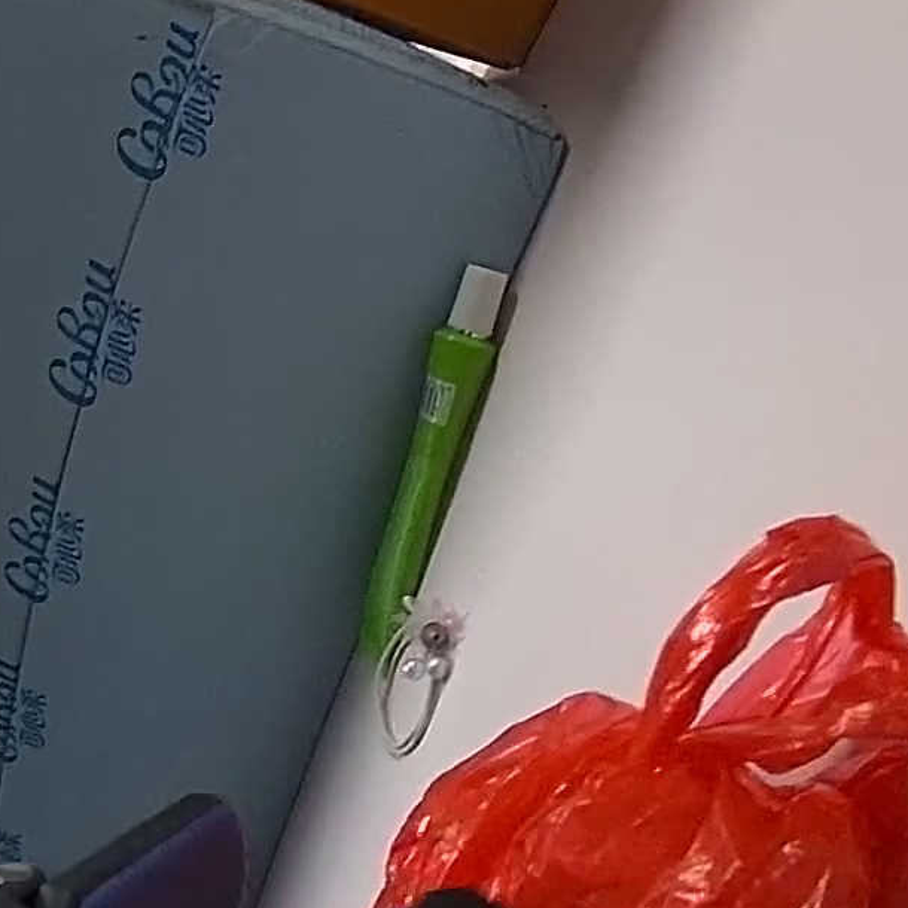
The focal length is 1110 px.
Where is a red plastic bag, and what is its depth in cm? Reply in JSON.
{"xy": [688, 874], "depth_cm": 13.1}
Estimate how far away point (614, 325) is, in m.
0.310
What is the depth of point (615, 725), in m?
0.149
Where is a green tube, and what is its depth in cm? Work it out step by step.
Pixel: (465, 344)
Opposite edges: (389, 641), (483, 269)
Size in pixels = √((483 − 389)² + (641 − 269)²) = 384 px
True size ≈ 13.8 cm
Distance from the camera = focal length × true size / size in pixels = 1110 × 13.8 / 384 = 39.9 cm
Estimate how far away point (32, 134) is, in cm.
31.2
